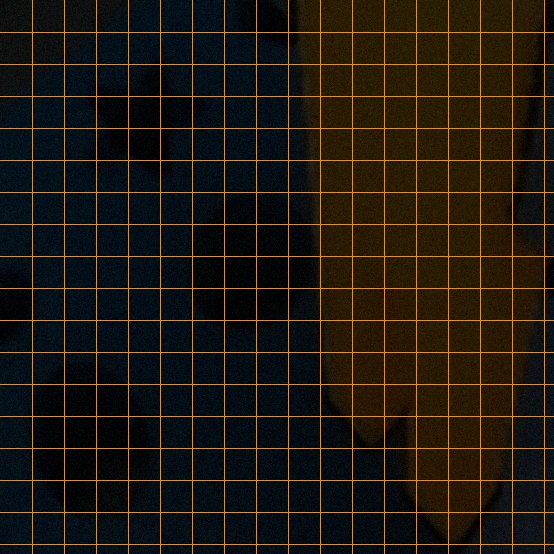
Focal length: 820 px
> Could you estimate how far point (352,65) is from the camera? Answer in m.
about 0.147 meters
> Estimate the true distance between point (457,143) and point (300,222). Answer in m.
about 0.157 meters
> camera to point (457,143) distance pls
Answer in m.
about 0.133 meters
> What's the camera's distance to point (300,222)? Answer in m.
about 0.288 meters
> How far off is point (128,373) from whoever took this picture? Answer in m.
about 0.266 meters
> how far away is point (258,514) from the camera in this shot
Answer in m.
about 0.241 meters
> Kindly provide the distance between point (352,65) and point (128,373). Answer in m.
about 0.143 meters
